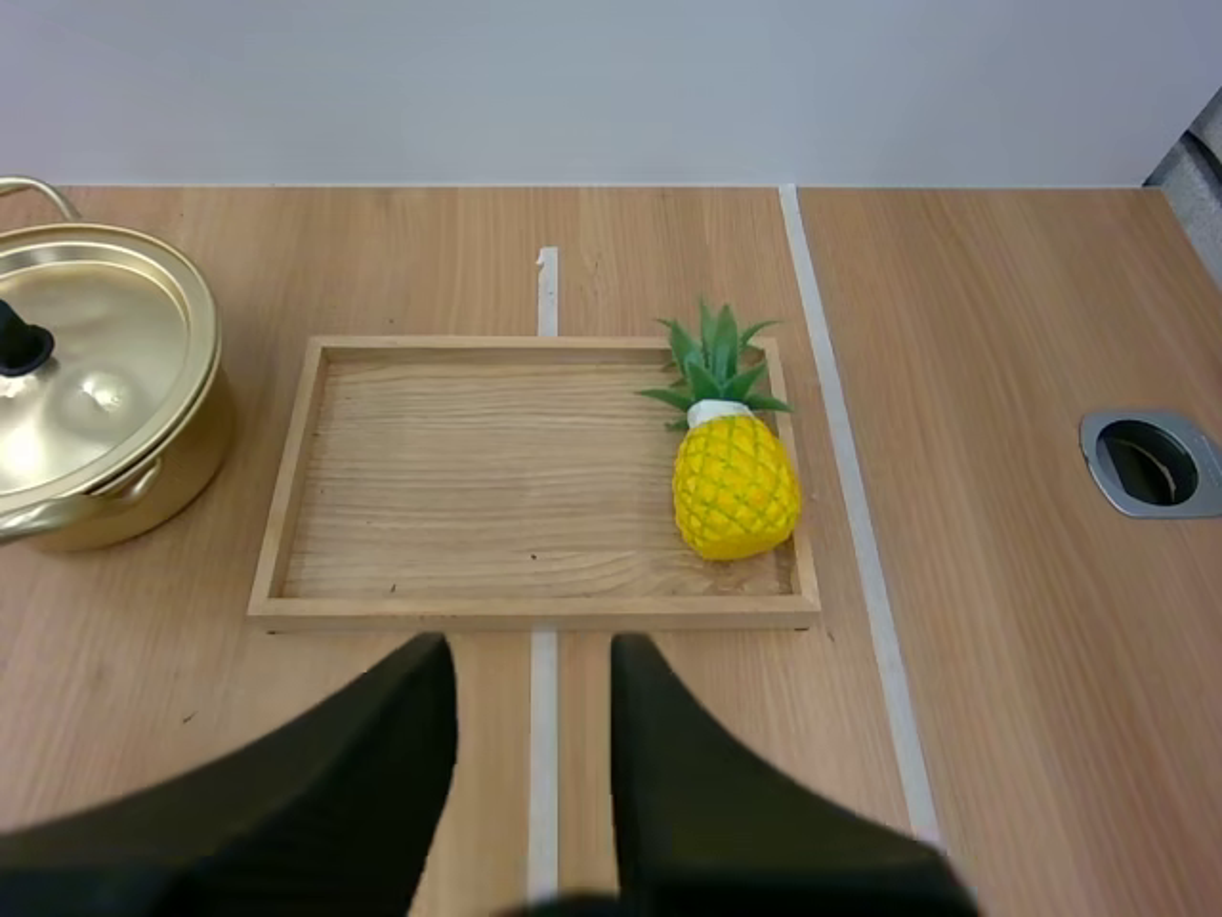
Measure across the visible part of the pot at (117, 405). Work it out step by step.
Physical size ≈ 16.0 cm
Edges: (116, 228), (116, 541)
Apparent size = 541 − 228 = 313 px
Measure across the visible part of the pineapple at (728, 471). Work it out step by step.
Physical size ≈ 11.5 cm
Edges: (700, 330), (746, 556)
Apparent size = √((746 − 700)² + (556 − 330)²) = 231 px
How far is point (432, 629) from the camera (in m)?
0.351
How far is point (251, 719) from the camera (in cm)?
33.1
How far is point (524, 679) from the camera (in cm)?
34.4
